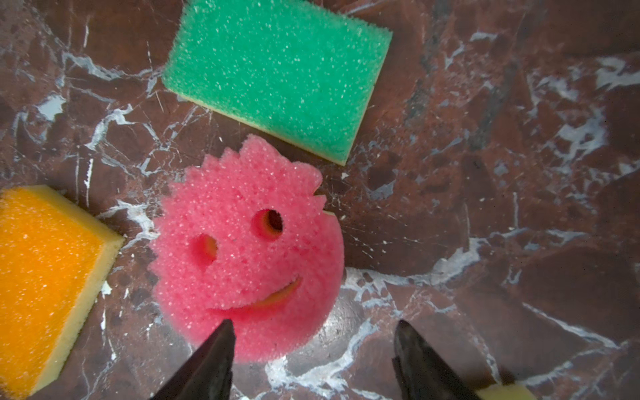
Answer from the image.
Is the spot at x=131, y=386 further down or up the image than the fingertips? Down
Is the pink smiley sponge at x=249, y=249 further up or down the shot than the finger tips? Up
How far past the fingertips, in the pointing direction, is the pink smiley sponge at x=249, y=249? 0.030 meters
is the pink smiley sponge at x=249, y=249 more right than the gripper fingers Nope
